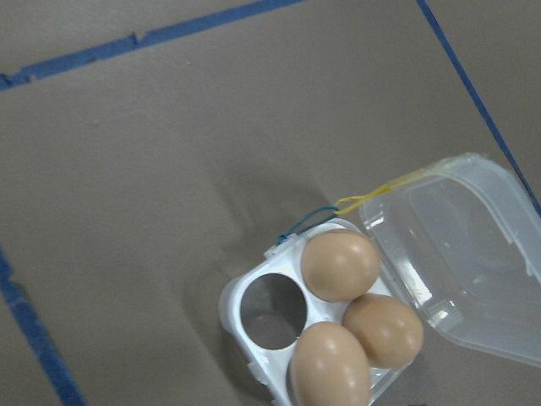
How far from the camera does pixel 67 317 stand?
21.3 cm

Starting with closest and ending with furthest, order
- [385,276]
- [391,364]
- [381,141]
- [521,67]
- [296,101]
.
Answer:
[391,364], [385,276], [296,101], [381,141], [521,67]

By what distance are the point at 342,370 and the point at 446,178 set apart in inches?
4.20

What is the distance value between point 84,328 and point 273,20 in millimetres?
251

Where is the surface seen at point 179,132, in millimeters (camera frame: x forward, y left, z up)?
(259, 60, 48)

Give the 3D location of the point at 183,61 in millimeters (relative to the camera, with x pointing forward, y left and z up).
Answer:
(270, 60, 99)

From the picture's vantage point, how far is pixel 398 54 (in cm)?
34.5

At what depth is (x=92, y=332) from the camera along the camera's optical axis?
0.22 metres

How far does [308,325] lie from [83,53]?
0.714 ft

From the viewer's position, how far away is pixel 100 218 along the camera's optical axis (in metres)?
0.23

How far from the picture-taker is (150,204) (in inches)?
9.54

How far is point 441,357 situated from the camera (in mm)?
293

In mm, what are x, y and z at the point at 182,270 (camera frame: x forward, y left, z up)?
(240, 54, -40)

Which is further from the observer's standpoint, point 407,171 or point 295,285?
point 407,171

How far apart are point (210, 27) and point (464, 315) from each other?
25.8cm

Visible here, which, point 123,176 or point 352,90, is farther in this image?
point 352,90

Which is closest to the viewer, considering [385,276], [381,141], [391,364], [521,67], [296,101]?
[391,364]

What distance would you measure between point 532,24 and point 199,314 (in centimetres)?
46.6

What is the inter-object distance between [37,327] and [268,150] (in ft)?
0.58

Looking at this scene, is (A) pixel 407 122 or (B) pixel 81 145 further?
(A) pixel 407 122

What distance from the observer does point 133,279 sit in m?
0.23

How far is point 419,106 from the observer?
1.121 ft

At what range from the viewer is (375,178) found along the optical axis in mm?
309
